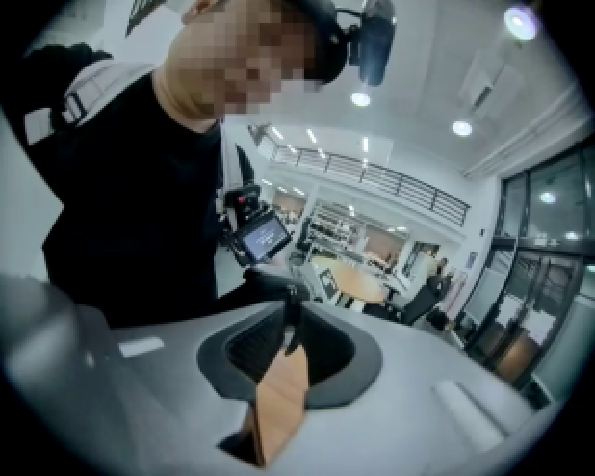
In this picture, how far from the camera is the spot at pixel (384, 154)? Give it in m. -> 3.50
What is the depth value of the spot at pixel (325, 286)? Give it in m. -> 0.23
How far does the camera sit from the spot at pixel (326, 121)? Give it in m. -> 3.48
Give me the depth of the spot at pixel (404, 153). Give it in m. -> 3.08
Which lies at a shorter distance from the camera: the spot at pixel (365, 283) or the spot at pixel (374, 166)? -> spot at pixel (365, 283)
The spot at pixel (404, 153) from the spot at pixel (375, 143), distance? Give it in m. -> 0.88
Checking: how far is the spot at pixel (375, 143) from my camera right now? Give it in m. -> 3.39
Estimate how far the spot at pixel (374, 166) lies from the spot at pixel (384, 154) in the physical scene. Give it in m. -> 0.53
